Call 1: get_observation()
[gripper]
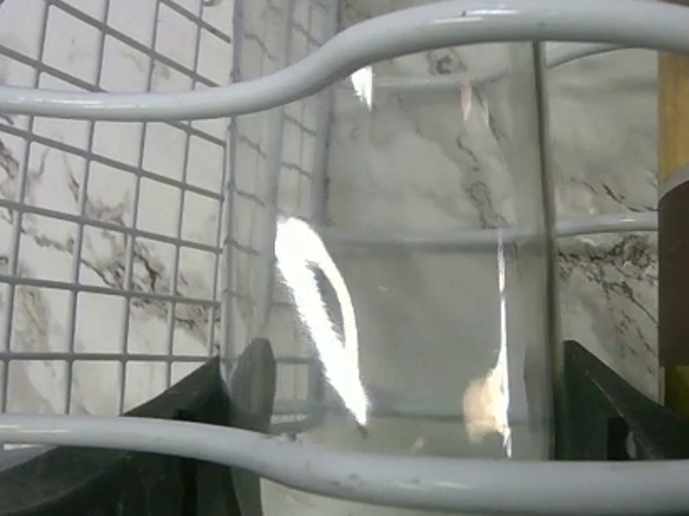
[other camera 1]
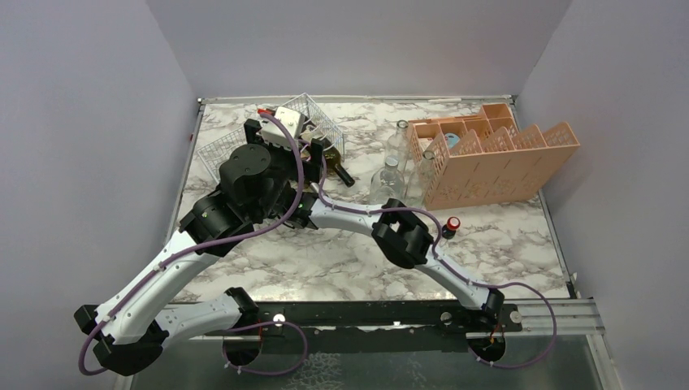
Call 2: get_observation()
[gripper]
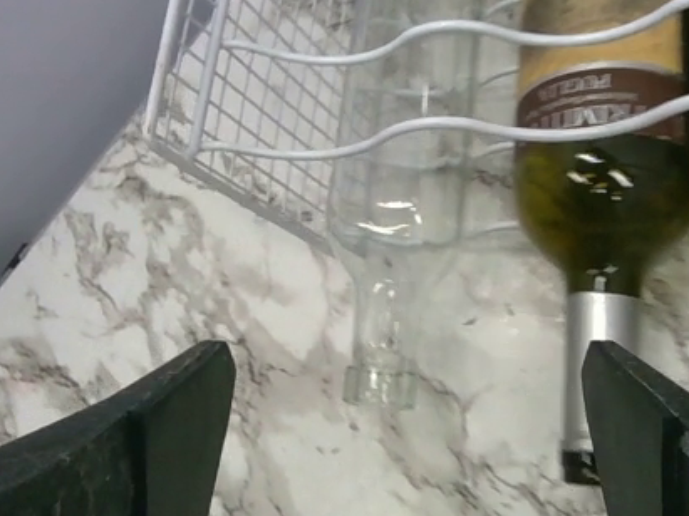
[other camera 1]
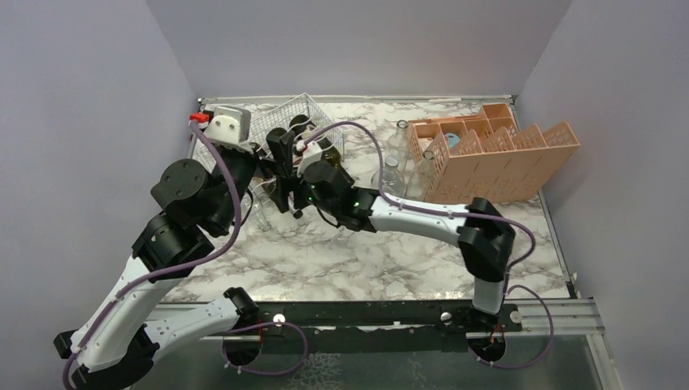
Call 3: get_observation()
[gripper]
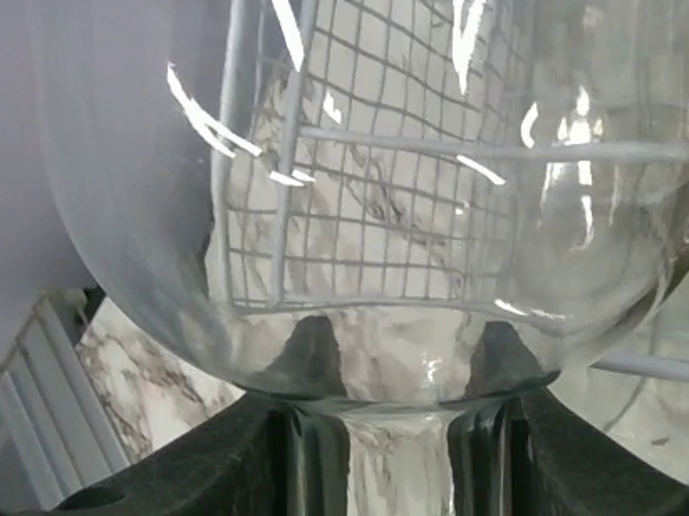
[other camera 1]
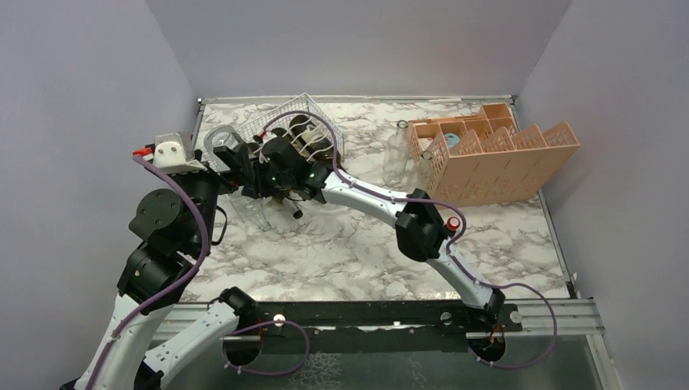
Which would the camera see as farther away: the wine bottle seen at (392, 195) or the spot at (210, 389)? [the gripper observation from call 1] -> the wine bottle seen at (392, 195)
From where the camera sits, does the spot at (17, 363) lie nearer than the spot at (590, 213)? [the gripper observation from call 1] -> no
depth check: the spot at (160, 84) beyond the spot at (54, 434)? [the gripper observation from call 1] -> yes
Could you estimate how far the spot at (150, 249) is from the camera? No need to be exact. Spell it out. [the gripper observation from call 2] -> four hundred fifty millimetres
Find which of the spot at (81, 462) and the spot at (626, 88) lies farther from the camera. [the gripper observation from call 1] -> the spot at (626, 88)
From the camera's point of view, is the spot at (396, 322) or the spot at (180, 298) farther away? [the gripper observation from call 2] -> the spot at (180, 298)
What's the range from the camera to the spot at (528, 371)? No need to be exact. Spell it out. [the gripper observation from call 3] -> one hundred five millimetres
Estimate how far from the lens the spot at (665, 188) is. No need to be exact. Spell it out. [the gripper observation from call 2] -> two hundred fifty-two millimetres
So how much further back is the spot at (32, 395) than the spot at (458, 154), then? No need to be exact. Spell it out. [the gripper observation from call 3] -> four hundred seventeen millimetres
